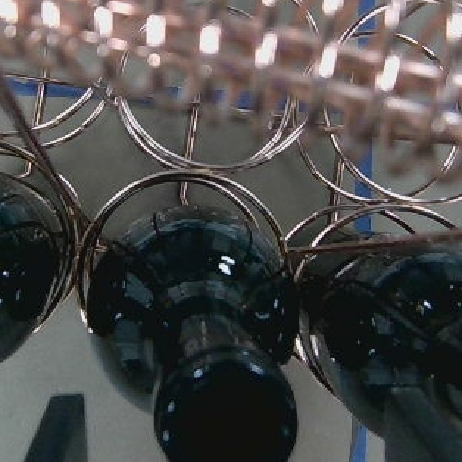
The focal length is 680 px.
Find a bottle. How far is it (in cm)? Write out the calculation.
Position in the image: (190, 296)
Endpoints: (137, 393), (293, 292)
Span in the image = sqrt((293 - 137)**2 + (393 - 292)**2) = 186 px
Actual span ~ 6.1 cm
Depth = focal length * actual span / span in the image = 680 * 6.1 / 186 = 22.3 cm
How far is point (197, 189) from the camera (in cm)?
38.4
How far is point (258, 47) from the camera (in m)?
0.07
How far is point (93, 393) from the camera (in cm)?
37.5
